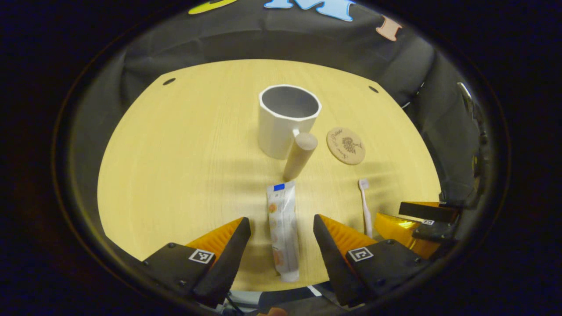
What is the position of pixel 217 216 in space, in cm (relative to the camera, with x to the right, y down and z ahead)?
(-9.1, 9.0, 17.6)

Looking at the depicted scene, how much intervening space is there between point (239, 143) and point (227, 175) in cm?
6.9

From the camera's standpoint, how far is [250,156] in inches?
9.05

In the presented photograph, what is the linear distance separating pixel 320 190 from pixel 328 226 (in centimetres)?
10.7

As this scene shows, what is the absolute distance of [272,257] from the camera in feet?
0.521

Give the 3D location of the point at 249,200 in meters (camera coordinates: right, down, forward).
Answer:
(-0.046, 0.065, 0.196)

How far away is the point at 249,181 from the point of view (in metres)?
0.209

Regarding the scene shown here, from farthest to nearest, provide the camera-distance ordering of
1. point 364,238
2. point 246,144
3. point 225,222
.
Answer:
point 246,144 > point 225,222 > point 364,238

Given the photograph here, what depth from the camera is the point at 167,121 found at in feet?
0.761

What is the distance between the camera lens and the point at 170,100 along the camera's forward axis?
265 millimetres

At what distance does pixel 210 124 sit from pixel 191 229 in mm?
216

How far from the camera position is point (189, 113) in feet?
0.820

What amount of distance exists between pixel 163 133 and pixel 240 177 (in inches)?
8.35

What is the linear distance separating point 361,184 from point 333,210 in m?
0.084

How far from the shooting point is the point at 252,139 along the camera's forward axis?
0.245 m

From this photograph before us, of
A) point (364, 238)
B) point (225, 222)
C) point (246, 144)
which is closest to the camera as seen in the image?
point (364, 238)

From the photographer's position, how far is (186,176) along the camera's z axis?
0.194 meters

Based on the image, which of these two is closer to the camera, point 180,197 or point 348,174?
point 180,197

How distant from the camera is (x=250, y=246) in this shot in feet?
0.533

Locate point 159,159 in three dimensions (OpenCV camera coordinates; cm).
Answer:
(-23.1, -0.4, 19.5)

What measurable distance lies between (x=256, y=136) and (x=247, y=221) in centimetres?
16.5

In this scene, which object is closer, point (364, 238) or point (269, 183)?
point (364, 238)

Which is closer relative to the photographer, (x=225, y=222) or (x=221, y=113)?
(x=225, y=222)
